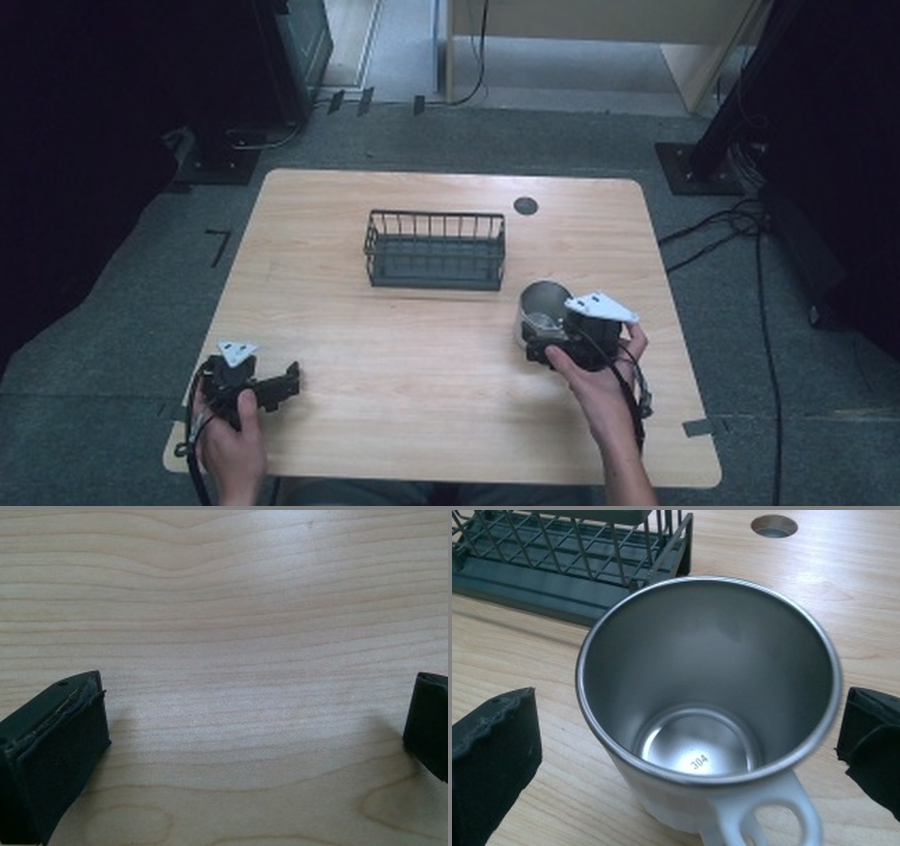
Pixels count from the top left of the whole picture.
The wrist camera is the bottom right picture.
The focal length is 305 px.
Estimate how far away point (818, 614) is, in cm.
24.5
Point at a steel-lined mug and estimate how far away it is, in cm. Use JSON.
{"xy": [710, 699], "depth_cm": 14.5}
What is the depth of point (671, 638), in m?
0.14
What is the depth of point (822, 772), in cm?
17.4
